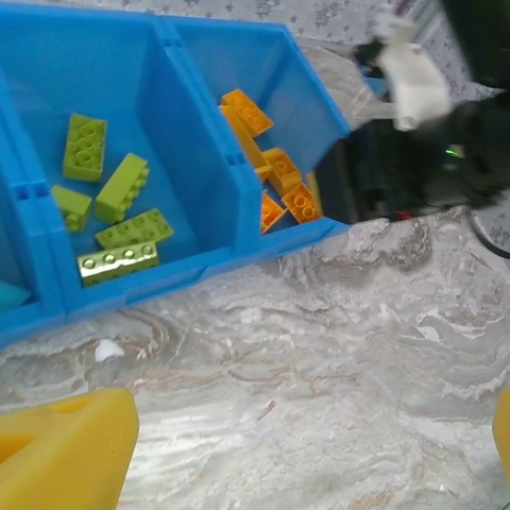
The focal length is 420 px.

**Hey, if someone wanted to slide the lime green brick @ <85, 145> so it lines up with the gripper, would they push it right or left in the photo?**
right

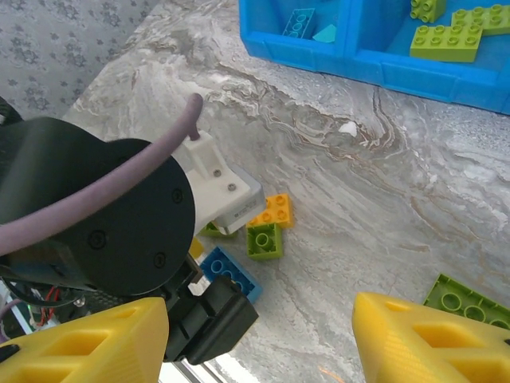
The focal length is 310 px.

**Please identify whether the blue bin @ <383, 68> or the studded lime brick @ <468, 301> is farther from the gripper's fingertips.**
blue bin

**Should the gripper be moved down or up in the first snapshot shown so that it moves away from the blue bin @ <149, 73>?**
down

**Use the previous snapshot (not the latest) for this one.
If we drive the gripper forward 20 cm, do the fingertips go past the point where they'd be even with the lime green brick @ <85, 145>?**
nope

